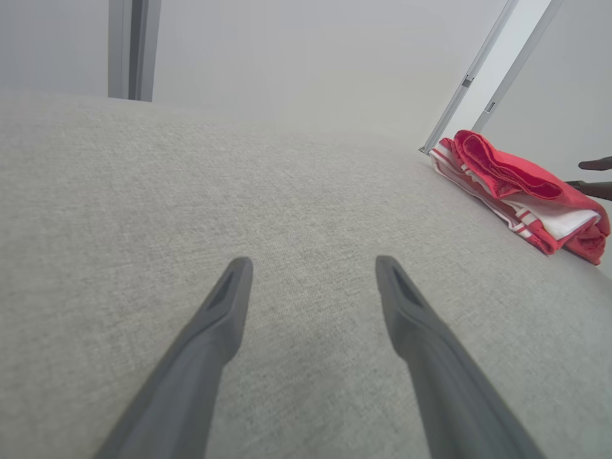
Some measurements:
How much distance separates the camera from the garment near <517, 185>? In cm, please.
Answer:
30 cm.
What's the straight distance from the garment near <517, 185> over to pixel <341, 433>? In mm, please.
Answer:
303 mm.
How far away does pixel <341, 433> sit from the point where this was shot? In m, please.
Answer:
0.09 m.
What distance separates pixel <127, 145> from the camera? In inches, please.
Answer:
7 in.
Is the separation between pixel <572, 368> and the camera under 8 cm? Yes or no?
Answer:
No.
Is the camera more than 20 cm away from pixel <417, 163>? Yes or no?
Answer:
Yes.
